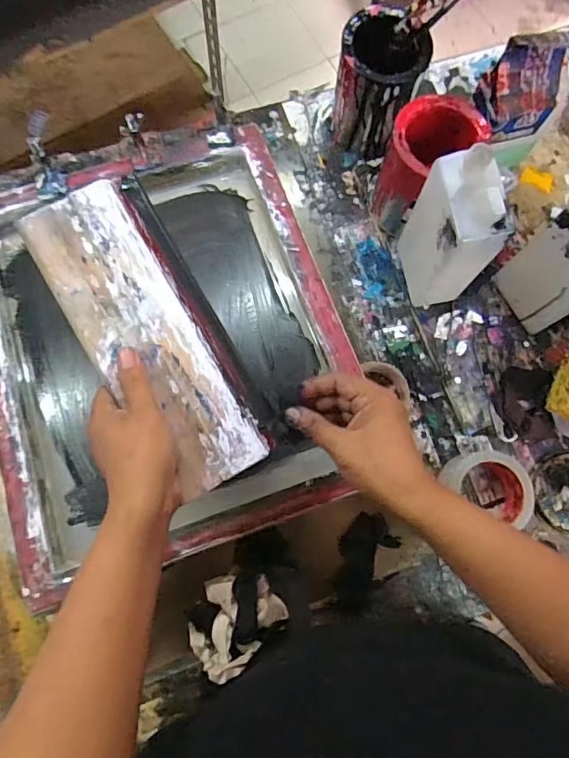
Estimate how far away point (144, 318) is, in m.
0.444
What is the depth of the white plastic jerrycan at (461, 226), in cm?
56.4
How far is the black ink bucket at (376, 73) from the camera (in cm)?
65.3
